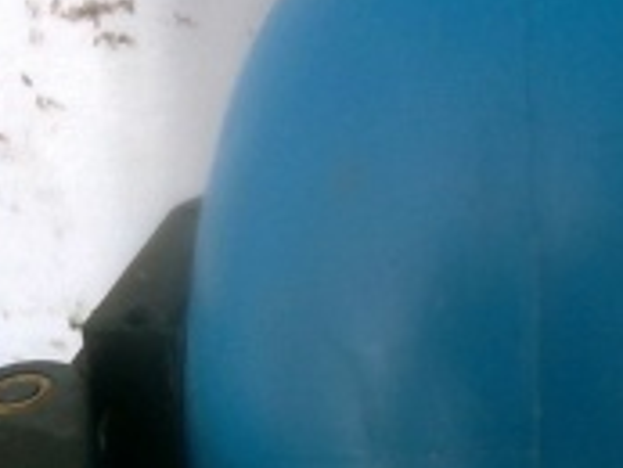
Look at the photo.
So how far away from us is the point at (91, 221) in this picture?
A) 307 mm
B) 151 mm
A) 307 mm
How far is it from the point at (91, 221) over to the point at (174, 358)?
A) 240 mm
B) 171 mm
A) 240 mm
Tell me the distance from the camera to the point at (203, 37).
A) 495 mm
B) 273 mm
C) 150 mm
D) 899 mm
B) 273 mm
I'd like the distance from the camera to the point at (181, 383).
A) 79 mm
B) 38 mm
A) 79 mm
In this picture, how far from the camera is the point at (599, 41)?
A) 44 mm
B) 67 mm
B) 67 mm
